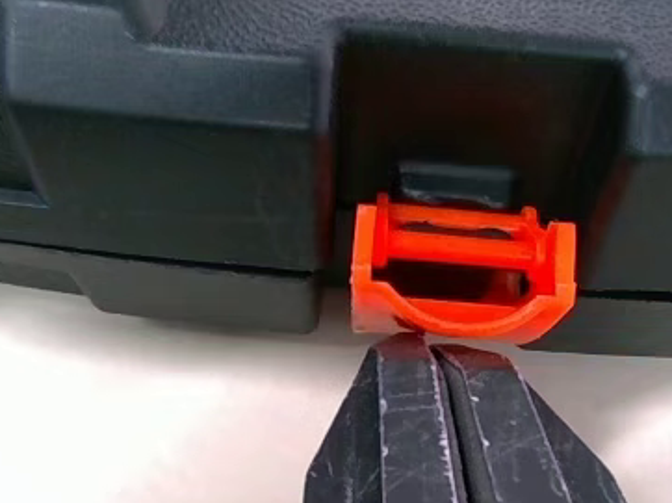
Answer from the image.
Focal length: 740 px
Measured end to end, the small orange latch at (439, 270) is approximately 2.9 centimetres.
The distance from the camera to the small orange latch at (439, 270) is 9.6 centimetres.
